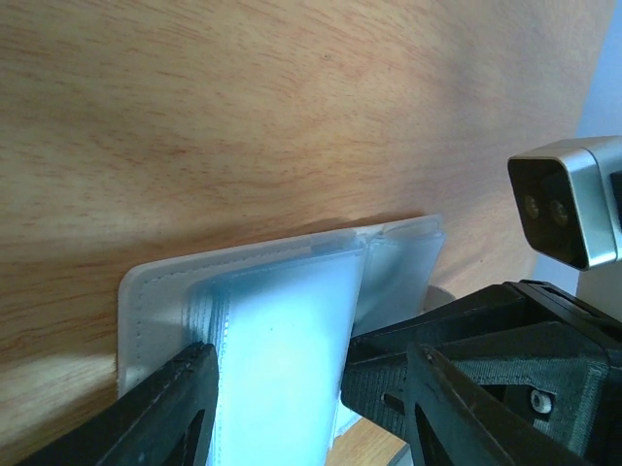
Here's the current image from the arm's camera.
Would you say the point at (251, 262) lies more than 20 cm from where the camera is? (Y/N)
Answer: N
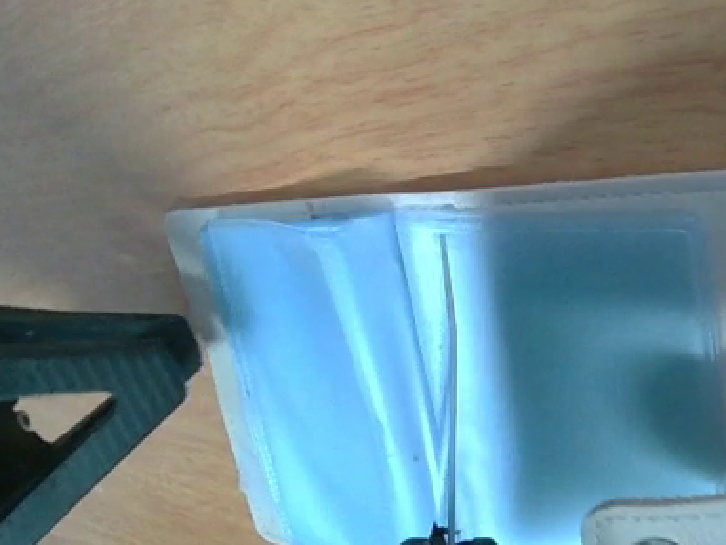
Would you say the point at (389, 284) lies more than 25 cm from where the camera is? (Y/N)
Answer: N
